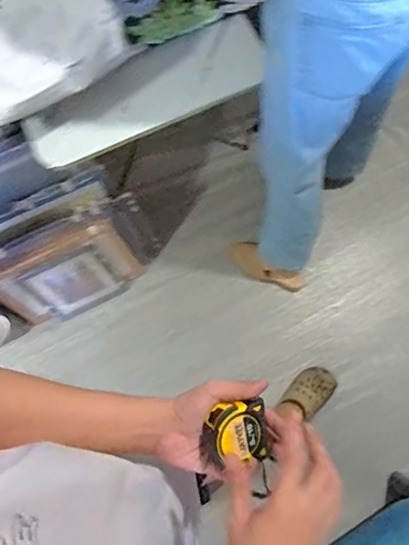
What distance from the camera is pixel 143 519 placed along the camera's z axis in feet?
1.572

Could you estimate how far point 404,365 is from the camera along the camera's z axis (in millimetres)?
1350

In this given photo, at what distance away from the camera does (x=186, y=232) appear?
4.922 feet

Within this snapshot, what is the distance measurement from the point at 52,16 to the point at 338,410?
47.17 inches

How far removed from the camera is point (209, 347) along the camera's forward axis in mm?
1426

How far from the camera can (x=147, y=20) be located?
0.925 metres

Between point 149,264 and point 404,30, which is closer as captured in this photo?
point 404,30

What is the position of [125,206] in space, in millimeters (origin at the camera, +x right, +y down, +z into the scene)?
(-207, -183, 1265)

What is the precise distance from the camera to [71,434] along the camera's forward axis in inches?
18.88

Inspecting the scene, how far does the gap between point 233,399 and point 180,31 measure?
0.750 metres

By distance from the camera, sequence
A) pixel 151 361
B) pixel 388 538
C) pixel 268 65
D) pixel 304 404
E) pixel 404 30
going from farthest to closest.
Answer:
pixel 151 361, pixel 304 404, pixel 388 538, pixel 268 65, pixel 404 30

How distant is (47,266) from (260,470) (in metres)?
0.929

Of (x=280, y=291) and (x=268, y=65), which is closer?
(x=268, y=65)

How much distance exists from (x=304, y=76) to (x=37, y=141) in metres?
0.516

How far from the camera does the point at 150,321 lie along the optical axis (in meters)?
1.456

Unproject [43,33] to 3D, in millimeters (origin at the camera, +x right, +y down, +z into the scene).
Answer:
(-276, -414, 796)

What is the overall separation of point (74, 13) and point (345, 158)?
75.2 cm

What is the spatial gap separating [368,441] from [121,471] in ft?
3.528

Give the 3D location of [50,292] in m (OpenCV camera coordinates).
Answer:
(-0.421, 0.049, 1.352)

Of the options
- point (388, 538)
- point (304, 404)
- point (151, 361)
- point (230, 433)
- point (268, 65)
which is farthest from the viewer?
point (151, 361)

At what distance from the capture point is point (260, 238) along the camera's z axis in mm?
1386

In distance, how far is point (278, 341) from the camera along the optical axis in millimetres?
1403

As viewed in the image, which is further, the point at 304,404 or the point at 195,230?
the point at 195,230
